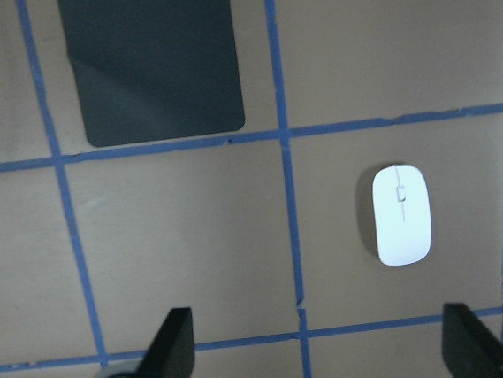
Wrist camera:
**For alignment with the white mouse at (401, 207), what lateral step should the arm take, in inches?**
Right 4.2 in

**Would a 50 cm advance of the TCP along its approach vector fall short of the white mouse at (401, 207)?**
No

